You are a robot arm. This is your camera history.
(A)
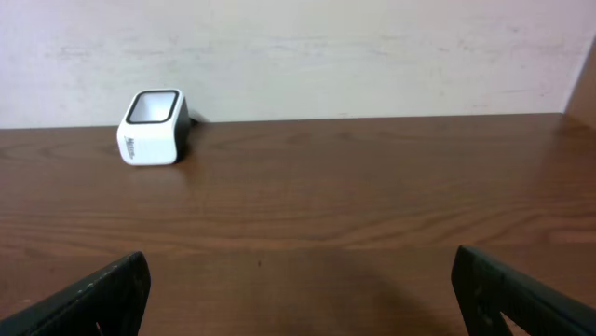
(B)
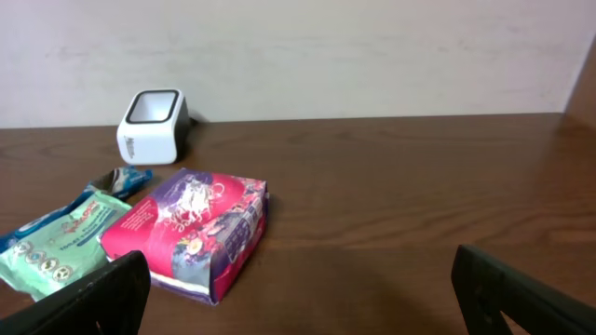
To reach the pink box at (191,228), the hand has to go left.
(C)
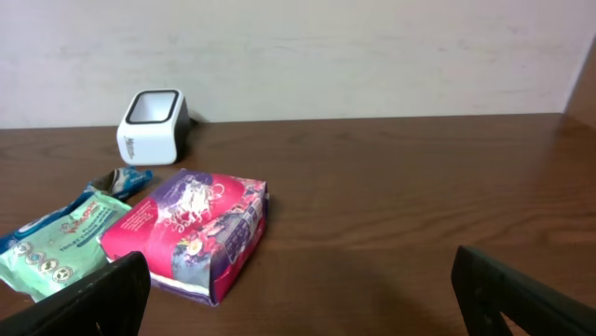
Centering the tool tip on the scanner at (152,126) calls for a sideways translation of 21.4 cm to the left.
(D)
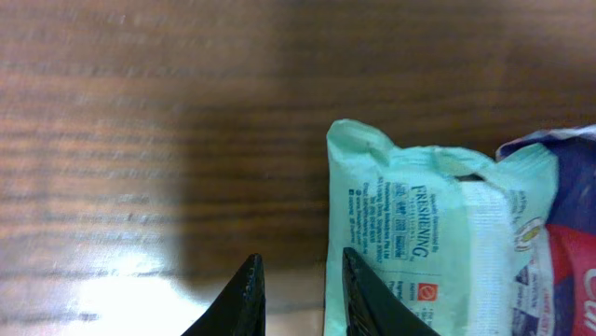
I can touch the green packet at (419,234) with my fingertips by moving 3.6 cm to the right, 1.7 cm up and 0.0 cm back.
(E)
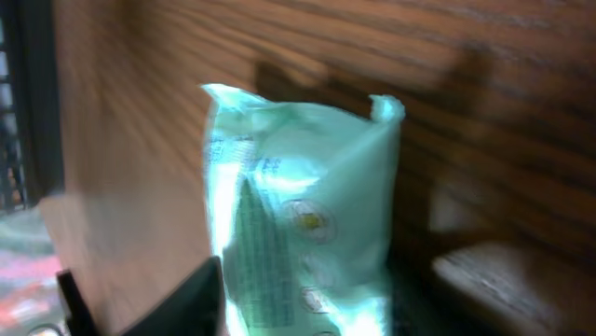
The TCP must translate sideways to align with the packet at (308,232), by 0.3 cm to the right.
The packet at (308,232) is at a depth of 7.7 cm.
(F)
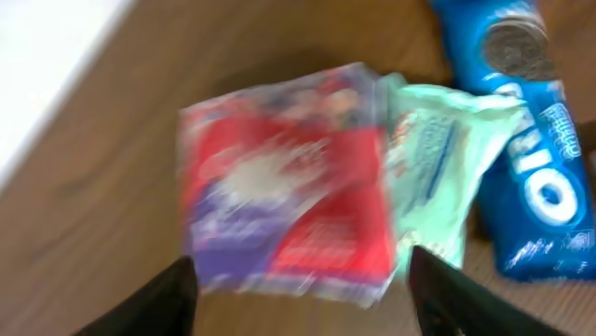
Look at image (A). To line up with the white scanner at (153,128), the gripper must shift left.
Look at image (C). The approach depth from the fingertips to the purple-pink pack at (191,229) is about 15.2 cm.
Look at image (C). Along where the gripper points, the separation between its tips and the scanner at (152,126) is 35.5 cm.
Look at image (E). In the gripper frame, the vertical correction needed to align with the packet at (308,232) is 2.4 cm up.
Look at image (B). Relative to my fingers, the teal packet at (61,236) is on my left.
